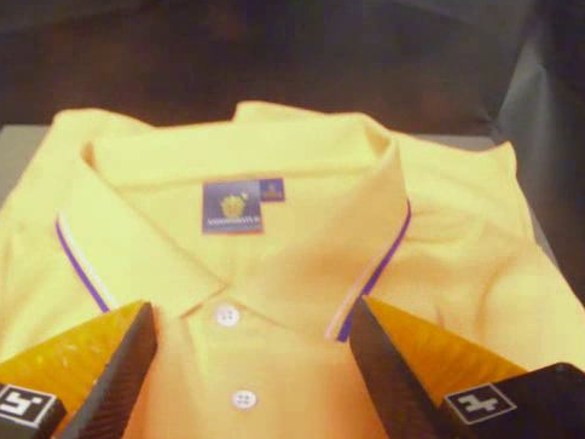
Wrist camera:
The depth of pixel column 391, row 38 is 0.507m.
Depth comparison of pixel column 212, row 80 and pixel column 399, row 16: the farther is pixel column 212, row 80.
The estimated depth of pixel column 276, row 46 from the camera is 0.537m.
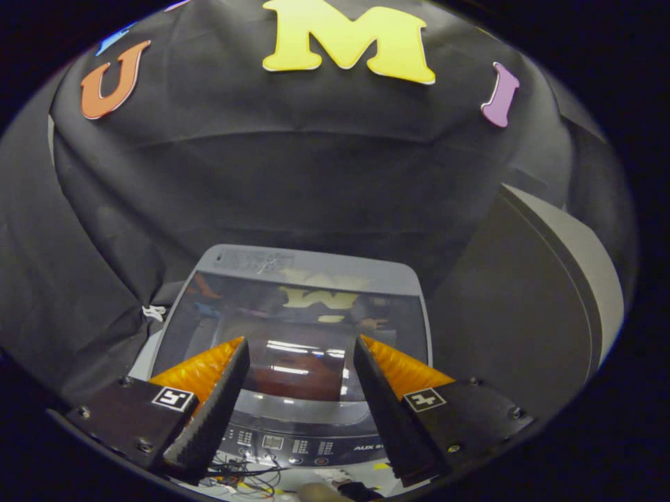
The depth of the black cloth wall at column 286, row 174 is 0.509m.
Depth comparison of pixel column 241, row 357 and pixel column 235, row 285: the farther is pixel column 235, row 285.
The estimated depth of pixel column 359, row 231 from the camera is 0.683m.
